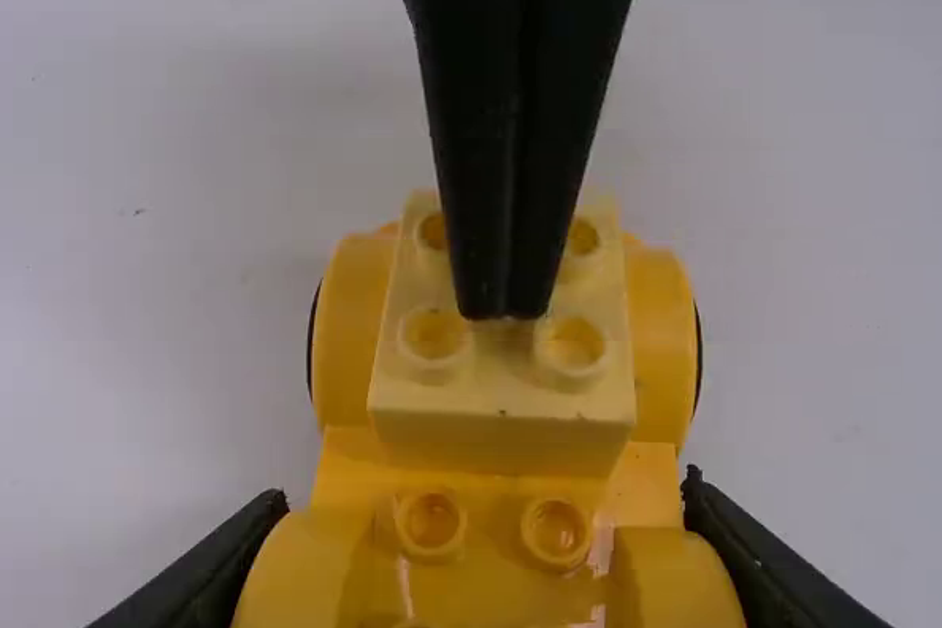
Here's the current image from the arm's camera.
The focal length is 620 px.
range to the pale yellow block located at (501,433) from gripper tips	1.1 inches.
